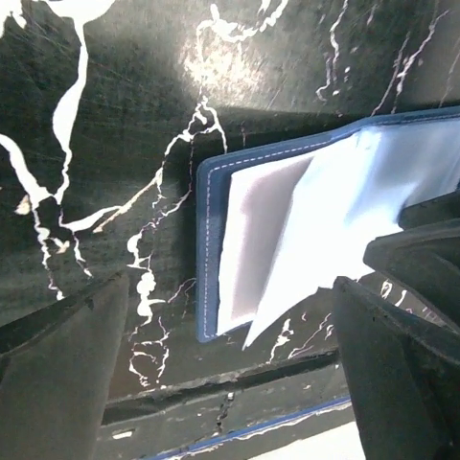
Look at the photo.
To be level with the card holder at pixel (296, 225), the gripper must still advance 41 millimetres.
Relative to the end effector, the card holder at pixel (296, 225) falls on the right.
